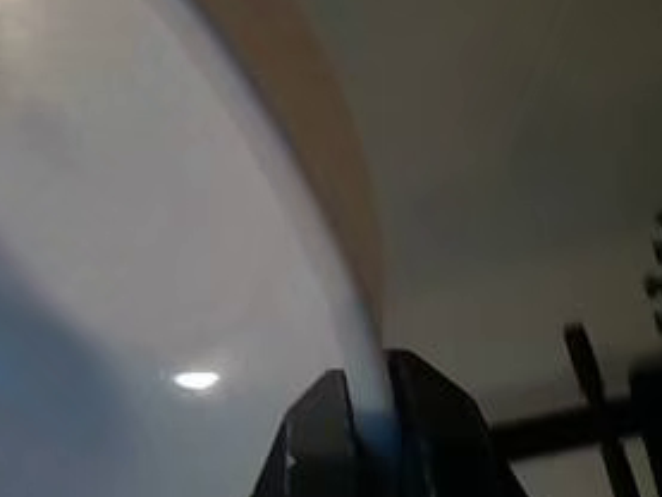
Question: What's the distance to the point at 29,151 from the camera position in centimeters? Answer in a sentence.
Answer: The point at 29,151 appears at a camera distance of 16.0 cm.

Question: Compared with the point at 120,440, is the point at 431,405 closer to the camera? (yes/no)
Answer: yes

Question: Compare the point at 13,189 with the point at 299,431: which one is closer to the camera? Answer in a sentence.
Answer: In the comparison between the point at 13,189 and the point at 299,431, the closer to the camera is the point at 299,431.

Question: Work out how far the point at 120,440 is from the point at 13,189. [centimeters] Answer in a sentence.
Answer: Measured in 3D, the distance from the point at 120,440 to the point at 13,189 is 4.7 cm.

